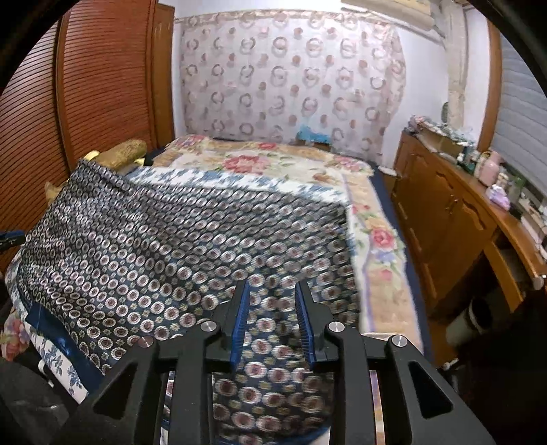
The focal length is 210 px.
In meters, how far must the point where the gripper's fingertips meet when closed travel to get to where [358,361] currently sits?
0.076

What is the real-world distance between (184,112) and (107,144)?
4.479ft

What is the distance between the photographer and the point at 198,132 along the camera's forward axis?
80.53 inches

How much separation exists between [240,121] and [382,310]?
2013mm

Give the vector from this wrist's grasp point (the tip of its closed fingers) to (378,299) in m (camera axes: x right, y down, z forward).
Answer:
(0.300, 0.144, 0.407)

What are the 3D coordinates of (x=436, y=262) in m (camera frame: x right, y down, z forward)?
(1.040, 0.172, 1.062)

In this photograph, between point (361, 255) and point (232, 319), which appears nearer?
point (232, 319)

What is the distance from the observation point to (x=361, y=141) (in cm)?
176.3

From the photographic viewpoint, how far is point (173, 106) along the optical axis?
6.012 ft

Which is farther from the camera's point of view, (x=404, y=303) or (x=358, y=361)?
(x=404, y=303)

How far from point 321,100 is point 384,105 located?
0.583m

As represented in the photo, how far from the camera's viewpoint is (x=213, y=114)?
1.894 meters

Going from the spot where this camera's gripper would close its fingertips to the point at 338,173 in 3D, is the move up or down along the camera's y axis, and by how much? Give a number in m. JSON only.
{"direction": "up", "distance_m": 0.408}

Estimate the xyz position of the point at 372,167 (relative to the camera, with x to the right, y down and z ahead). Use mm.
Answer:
(724, -481, 1369)

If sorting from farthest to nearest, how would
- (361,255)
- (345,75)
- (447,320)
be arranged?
(345,75), (447,320), (361,255)

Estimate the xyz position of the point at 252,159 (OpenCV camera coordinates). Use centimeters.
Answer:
(-11.8, -47.5, 128.5)

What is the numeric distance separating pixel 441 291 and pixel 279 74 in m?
2.097

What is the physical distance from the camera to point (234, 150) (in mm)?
1375

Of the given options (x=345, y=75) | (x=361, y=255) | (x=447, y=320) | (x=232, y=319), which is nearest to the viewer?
(x=232, y=319)

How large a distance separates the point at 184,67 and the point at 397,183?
2.419m

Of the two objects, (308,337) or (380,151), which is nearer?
(308,337)

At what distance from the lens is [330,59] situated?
53.18 inches

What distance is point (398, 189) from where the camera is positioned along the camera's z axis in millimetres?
1730

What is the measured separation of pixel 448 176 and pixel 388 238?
0.789m

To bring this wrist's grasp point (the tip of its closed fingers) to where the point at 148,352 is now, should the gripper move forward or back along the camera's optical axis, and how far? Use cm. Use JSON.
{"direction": "back", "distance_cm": 6.9}

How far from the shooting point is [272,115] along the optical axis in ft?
5.950

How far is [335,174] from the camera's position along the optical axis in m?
1.214
